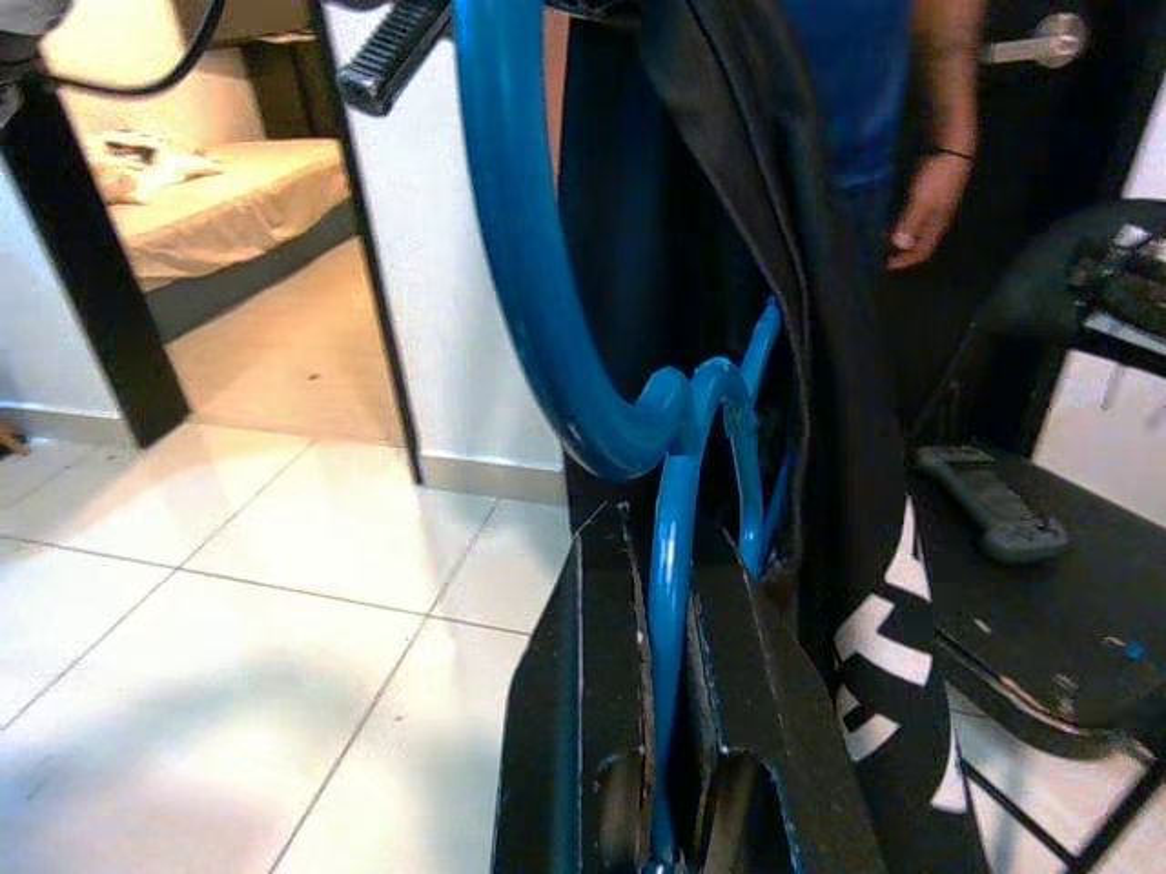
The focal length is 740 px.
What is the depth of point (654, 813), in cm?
7.0
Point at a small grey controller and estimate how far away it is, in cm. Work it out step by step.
Pixel: (1022, 536)
Edge pixels: (928, 446), (1044, 559)
Size in the image = √((1044 − 928)² + (559 − 446)²) = 162 px
True size ≈ 18.1 cm
Distance = focal length × true size ÷ size in the image = 740 × 18.1 ÷ 162 = 82.7 cm
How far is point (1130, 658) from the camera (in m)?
0.677
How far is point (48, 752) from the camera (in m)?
0.962
